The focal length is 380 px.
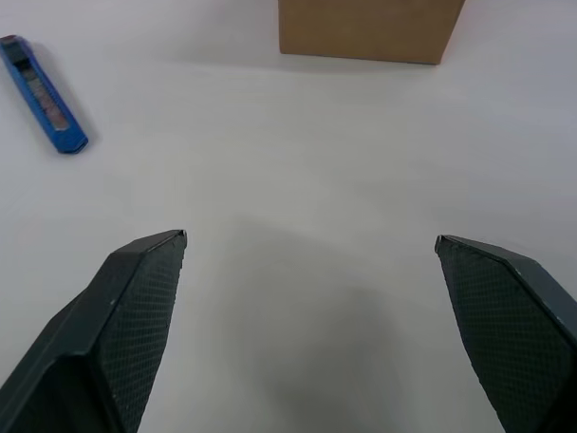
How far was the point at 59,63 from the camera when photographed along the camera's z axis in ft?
0.69

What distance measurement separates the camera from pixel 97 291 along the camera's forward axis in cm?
6.4

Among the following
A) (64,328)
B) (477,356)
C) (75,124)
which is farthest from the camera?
(75,124)

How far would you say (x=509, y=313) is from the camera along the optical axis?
7.0cm

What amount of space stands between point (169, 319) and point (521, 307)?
74mm

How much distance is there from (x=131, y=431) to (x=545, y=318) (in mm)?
74

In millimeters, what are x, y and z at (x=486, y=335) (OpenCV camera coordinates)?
(41, 25, 77)

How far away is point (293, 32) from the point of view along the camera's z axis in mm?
195

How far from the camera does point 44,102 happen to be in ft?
0.59

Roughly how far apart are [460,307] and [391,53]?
0.15 m

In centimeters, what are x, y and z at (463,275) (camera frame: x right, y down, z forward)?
(4.2, 1.4, 8.9)

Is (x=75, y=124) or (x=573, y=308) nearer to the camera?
(x=573, y=308)

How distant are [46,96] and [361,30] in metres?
0.16

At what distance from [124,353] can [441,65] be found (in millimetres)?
206

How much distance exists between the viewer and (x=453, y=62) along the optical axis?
0.20 m

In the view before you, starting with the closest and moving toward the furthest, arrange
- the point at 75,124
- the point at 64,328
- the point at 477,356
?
the point at 64,328 → the point at 477,356 → the point at 75,124

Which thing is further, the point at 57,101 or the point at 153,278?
the point at 57,101

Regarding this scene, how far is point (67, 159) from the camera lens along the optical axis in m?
0.17

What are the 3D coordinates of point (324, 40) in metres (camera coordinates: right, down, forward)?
(0.019, -0.092, 0.196)

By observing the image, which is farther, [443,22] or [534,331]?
[443,22]

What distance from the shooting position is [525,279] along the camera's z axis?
68mm

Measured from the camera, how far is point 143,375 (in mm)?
70

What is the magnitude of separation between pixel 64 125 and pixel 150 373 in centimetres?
14.3
